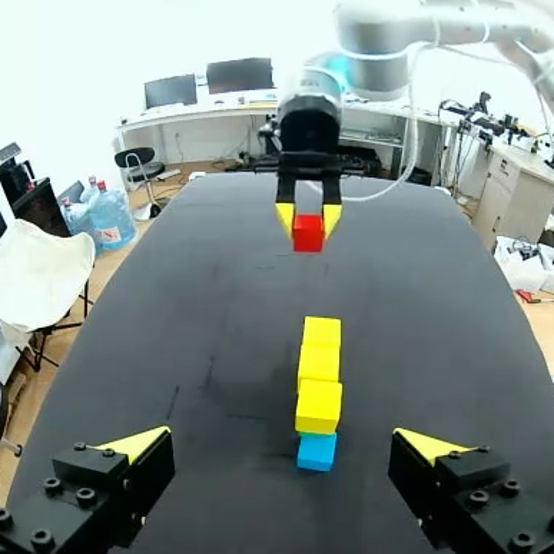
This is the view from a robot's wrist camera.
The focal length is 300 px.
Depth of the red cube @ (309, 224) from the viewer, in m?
About 0.306 m from the camera.
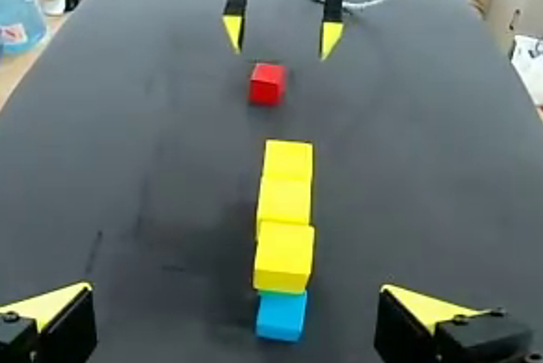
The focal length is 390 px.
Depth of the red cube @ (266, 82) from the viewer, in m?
About 0.395 m from the camera.
